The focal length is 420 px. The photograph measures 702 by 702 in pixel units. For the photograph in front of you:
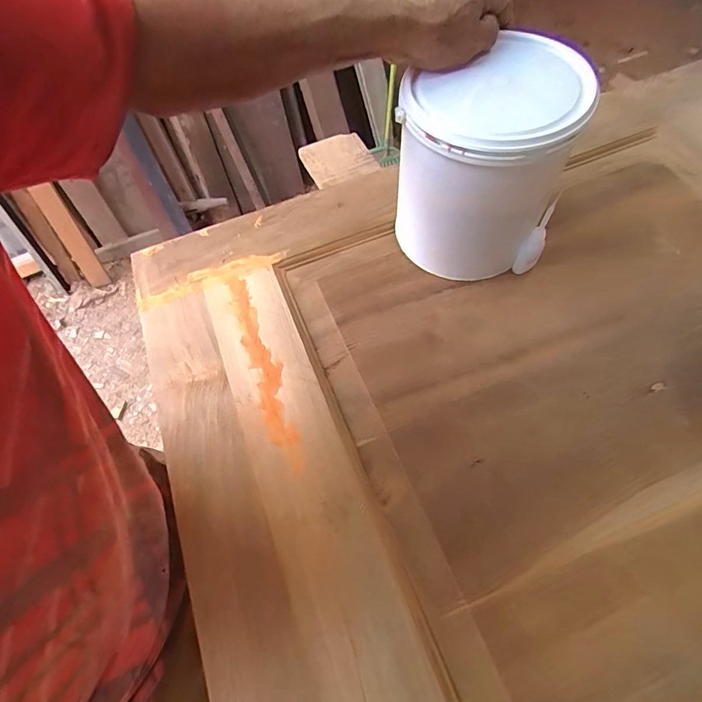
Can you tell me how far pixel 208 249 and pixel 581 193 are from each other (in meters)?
0.537

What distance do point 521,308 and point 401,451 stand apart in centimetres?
22.9

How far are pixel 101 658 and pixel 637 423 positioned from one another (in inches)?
20.19

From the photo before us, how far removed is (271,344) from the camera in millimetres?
505

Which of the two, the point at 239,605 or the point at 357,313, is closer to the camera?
the point at 239,605

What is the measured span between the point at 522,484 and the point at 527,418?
70 mm

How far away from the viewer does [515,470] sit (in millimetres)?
425

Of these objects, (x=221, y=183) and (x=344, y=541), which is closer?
(x=344, y=541)

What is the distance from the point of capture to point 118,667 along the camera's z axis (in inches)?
13.50

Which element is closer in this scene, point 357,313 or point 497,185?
point 497,185

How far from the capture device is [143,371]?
1.481 m

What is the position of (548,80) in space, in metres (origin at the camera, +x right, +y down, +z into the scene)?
(0.195, -0.267, 0.417)

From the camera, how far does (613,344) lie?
483mm

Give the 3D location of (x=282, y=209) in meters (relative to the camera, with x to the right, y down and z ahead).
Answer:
(-0.099, -0.203, 0.609)

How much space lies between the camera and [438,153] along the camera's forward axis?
401mm

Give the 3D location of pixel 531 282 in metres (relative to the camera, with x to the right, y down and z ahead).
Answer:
(0.226, -0.085, 0.531)

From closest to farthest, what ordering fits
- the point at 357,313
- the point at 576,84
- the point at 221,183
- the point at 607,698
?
the point at 607,698 < the point at 576,84 < the point at 357,313 < the point at 221,183

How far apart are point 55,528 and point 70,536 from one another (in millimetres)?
16

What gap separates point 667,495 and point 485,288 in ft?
0.937

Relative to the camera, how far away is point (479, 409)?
0.456 meters

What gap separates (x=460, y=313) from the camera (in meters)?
0.511

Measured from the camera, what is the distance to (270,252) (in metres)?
0.580

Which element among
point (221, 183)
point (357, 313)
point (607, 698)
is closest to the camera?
point (607, 698)
